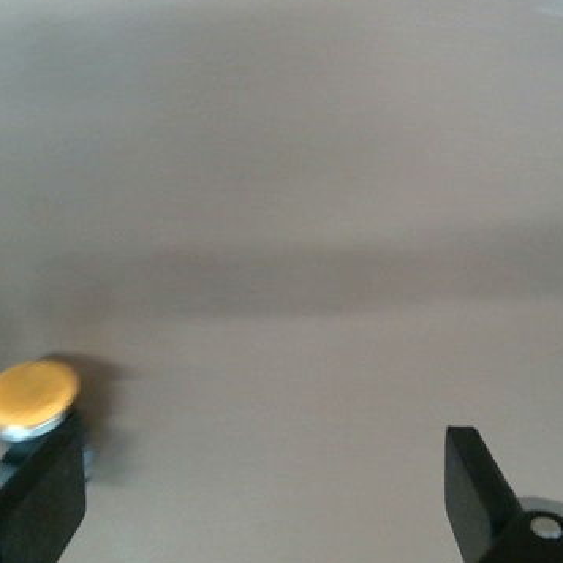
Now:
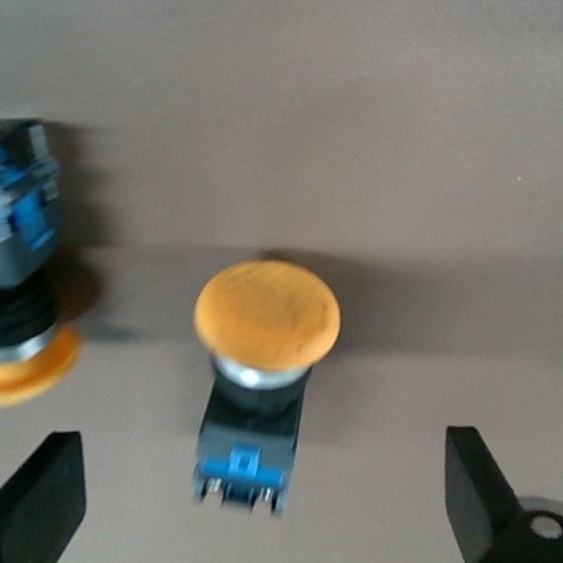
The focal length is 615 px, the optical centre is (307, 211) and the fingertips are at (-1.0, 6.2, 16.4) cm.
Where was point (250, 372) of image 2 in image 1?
[18, 431]
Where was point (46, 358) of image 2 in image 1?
out of view
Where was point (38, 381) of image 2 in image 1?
out of view
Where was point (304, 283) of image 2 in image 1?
[54, 375]
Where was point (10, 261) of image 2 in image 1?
out of view
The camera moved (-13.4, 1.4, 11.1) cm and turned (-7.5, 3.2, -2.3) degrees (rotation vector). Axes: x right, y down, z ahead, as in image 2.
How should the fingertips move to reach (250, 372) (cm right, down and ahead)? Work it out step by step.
Match in image 1: (18, 431)
Lens distortion: small
Corrected for the turn = (18, 431) rotated by (7.5, -3.2, 2.3) degrees = (-21, 336)
Parallax in x = -21 - 250 = -271 px
Pixels from centre = -21 - 307 = -328 px
Depth = (focal length × move right - pixels from centre × move ahead) / parallax = (615 × (-13.4) - (-328) × 11.1) / (-271) = (-8241 - (-3640.8)) / (-271) = -4600.2 / (-271) = 17.0 cm
Right of the camera = (x - centre x) × depth / focal length = (250 - 307) × 17.0 / 615 = -1.6 cm
Down from the camera = (y - centre y) × depth / focal length = (372 - 211) × 17.0 / 615 = 4.5 cm
Offset = (right, down, depth) - fingertips = (-1.6, 4.5, 17.0) - (-1.0, 6.2, 16.4) = (-0.6, -1.7, 0.6) cm
Would the fingertips close on that exact spot? maybe
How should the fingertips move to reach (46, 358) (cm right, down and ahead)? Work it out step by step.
Match in image 1: out of view, so can't triangulate
Depth by eye ≈ 18.6 cm
Right of the camera = (x - centre x) × depth / focal length = (46 - 307) × 18.6 / 615 = -7.9 cm
Down from the camera = (y - centre y) × depth / focal length = (358 - 211) × 18.6 / 615 = 4.4 cm
Offset = (right, down, depth) - fingertips = (-7.9, 4.4, 18.6) - (-1.0, 6.2, 16.4) = (-6.9, -1.8, 2.2) cm
Would the fingertips close on that exact spot? no
